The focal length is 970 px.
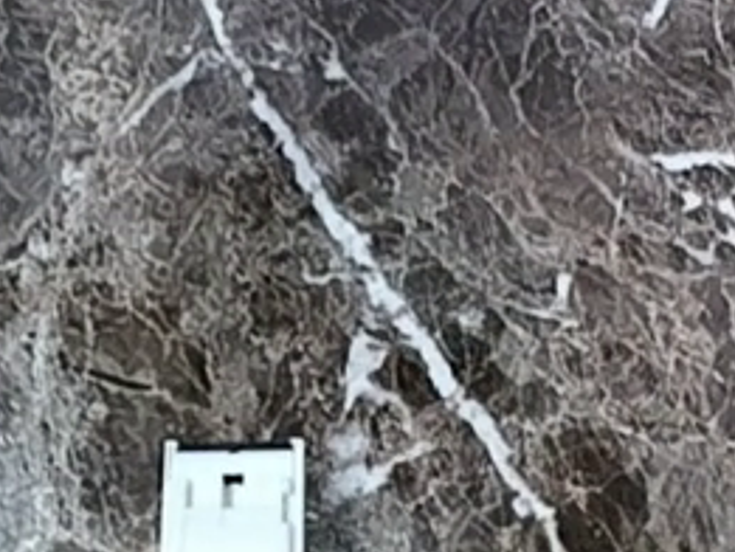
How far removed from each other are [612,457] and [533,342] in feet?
0.113

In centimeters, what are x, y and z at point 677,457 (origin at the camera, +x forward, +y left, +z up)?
(22.0, -7.4, -4.2)

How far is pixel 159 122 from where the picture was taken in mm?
271

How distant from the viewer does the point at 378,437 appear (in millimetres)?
222

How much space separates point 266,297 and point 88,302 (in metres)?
0.046

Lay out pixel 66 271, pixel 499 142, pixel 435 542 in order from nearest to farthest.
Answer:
pixel 435 542, pixel 66 271, pixel 499 142

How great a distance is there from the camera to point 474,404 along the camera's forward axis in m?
0.226

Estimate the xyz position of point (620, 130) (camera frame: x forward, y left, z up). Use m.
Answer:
(0.270, -0.073, 0.041)

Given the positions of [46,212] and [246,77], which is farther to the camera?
[246,77]

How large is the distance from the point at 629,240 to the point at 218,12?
0.143 m

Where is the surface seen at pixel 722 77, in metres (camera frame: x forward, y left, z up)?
(0.283, -0.111, 0.061)

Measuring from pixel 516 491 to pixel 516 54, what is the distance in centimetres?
13.4

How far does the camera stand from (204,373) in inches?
9.04

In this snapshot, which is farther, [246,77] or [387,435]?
[246,77]

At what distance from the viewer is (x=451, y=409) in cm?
22.6

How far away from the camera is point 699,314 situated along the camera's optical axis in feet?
0.786

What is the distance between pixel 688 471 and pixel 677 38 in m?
0.141

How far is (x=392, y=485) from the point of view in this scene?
0.216 m

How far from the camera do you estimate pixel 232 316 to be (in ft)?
0.780

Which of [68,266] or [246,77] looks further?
[246,77]

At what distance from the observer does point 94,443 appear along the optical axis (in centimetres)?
22.0

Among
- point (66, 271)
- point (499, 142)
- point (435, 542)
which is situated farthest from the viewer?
point (499, 142)
